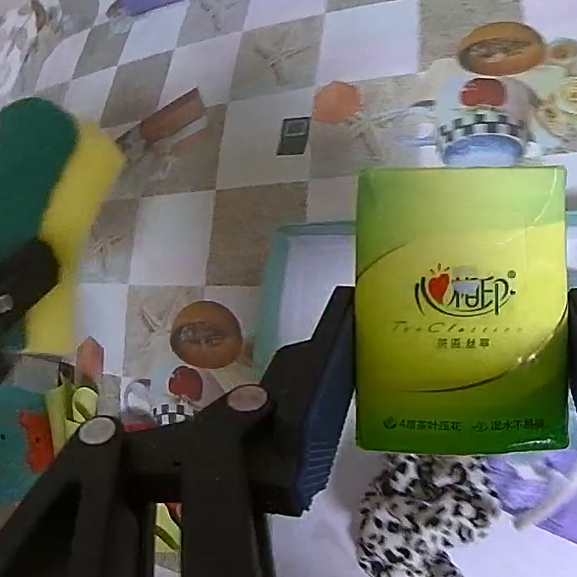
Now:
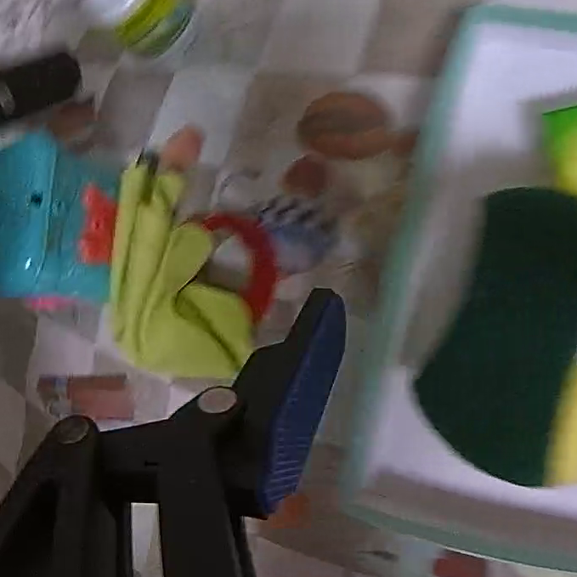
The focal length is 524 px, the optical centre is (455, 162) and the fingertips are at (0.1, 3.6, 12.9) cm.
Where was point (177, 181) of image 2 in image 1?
[90, 393]
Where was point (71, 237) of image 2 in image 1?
[19, 457]
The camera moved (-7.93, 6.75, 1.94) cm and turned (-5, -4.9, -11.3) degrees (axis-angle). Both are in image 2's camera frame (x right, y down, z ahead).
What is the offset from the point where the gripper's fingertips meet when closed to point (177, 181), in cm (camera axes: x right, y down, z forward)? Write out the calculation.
Same point in image 1: (90, 393)
Lens distortion: too large to triangulate
Estimated depth ~ 26.2 cm
Right of the camera ~ -15.5 cm
Down from the camera ~ 1.1 cm
From the fingertips = (right, down, depth) - fingertips = (-15.5, 1.1, 26.2) - (0.1, 3.6, 12.9) = (-15.6, -2.5, 13.3) cm
Is that point where the fingertips would close? no
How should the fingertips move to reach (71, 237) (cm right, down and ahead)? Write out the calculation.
Same point in image 1: (19, 457)
Lens distortion: too large to triangulate
Estimated depth ~ 20.4 cm
Right of the camera ~ -18.8 cm
Down from the camera ~ 3.7 cm
From the fingertips = (right, down, depth) - fingertips = (-18.8, 3.7, 20.4) - (0.1, 3.6, 12.9) = (-18.9, 0.1, 7.5) cm
Is that point where the fingertips would close? no
